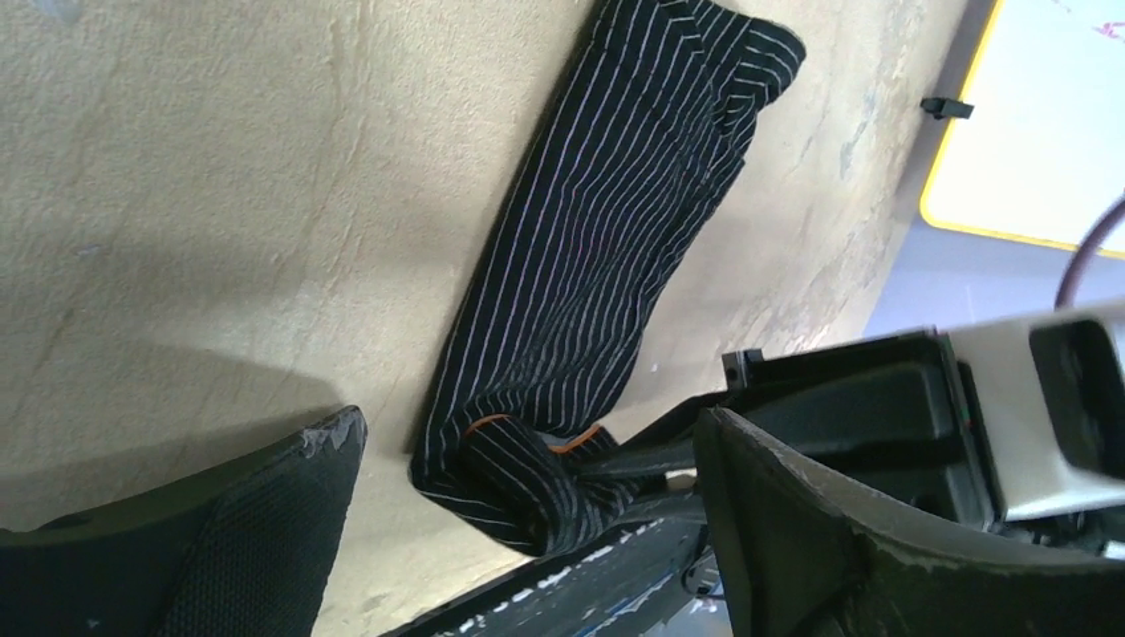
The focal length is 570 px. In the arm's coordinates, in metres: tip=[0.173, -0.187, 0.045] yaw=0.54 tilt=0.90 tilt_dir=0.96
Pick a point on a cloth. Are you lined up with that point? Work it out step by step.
Cloth: at (681, 65)
Spot straight below the gripper: (447, 366)
Error right in the picture ≈ 0.099 m
Error up in the picture ≈ 0.078 m
Picture right, in the arm's axes = (cos(yaw), sin(yaw)) = (cos(0.54), sin(0.54)) = (0.858, 0.514)
Picture up, in the arm's axes = (-sin(yaw), cos(yaw)) = (-0.514, 0.858)
Move = error right × picture right + error up × picture up = 0.099 × (0.858, 0.514) + 0.078 × (-0.514, 0.858) = (0.045, 0.118) m
Target = tip + move = (0.173, -0.187) + (0.045, 0.118) = (0.218, -0.069) m
Length of the move = √(0.045² + 0.118²) = 0.126 m
Lined up (within 0.02 m)? 0.126 ≥ 0.02, so no
